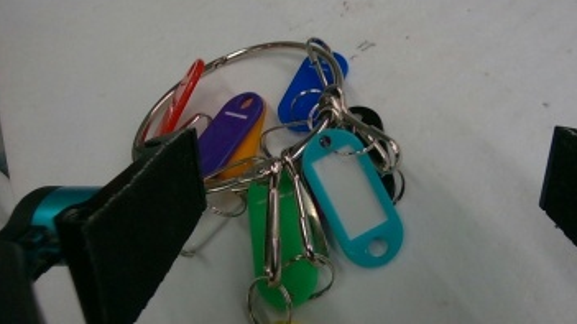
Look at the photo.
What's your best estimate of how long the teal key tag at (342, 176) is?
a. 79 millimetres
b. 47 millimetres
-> b.
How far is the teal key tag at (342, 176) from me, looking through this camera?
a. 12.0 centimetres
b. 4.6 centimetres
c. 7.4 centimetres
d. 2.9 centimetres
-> a.
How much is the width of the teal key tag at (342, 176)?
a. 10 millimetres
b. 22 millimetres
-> b.
